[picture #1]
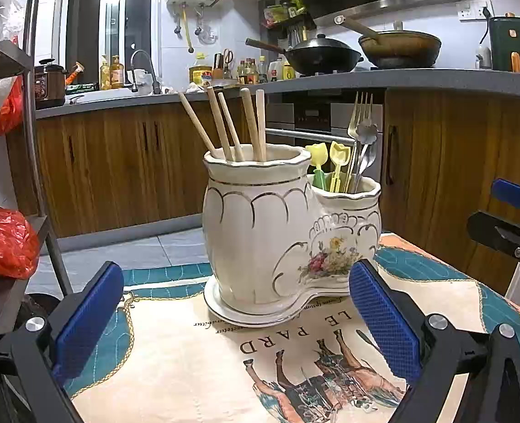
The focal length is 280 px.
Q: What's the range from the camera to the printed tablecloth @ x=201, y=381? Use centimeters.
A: 18.1 centimeters
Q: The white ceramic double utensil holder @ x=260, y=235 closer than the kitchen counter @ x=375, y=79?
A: yes
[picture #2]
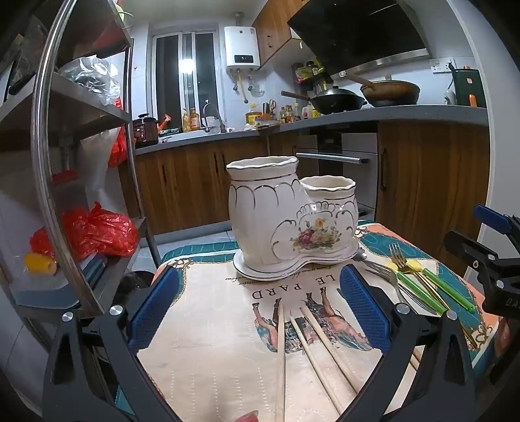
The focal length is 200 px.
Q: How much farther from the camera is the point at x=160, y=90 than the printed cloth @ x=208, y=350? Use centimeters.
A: 153.5 centimeters
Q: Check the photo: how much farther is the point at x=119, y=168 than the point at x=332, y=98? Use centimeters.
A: 25.0 centimeters
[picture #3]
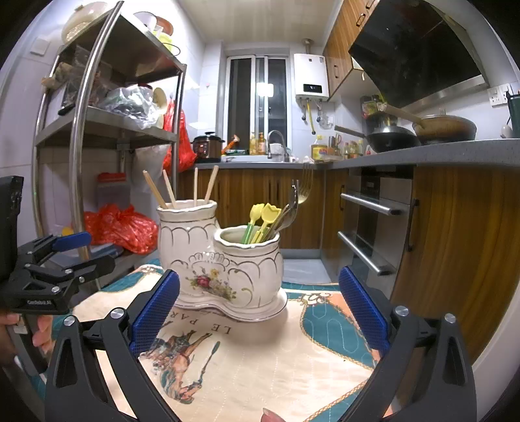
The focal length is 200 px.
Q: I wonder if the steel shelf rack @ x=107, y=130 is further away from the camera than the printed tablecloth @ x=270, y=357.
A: yes
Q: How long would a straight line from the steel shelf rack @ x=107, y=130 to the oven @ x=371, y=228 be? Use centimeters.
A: 102.0 centimeters
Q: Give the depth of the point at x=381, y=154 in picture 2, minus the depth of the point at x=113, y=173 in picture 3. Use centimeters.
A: -13.9 centimeters
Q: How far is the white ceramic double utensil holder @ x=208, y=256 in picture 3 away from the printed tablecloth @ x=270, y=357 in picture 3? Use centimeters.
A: 13.9 centimeters
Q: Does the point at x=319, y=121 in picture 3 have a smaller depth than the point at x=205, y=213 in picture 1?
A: no
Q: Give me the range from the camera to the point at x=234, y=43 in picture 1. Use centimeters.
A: 171.7 centimeters
